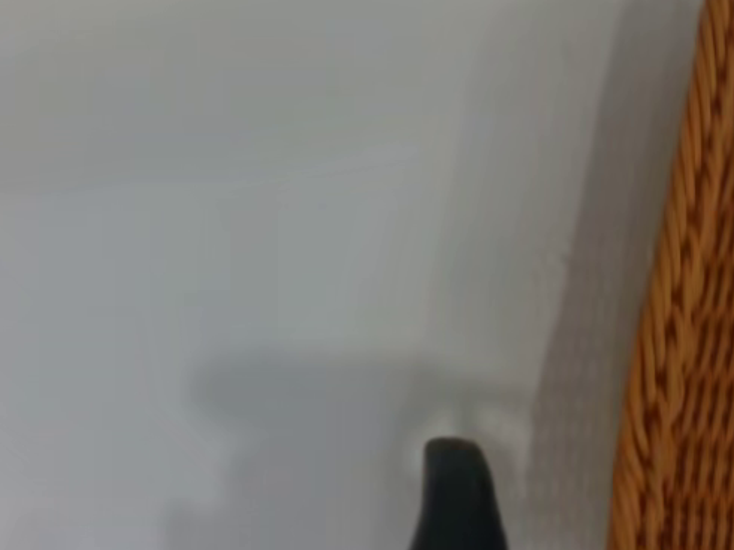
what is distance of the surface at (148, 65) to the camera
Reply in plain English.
Maybe 407 millimetres.

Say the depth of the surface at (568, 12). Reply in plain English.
414 millimetres or so.

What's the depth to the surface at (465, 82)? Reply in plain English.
That's 406 millimetres.

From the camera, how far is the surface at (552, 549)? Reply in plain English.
It's about 362 millimetres away.

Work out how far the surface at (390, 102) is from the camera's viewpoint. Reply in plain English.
The surface at (390, 102) sits about 404 millimetres away.

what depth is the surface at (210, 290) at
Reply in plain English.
Close to 384 millimetres.

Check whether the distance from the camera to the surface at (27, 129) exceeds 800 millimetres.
No.

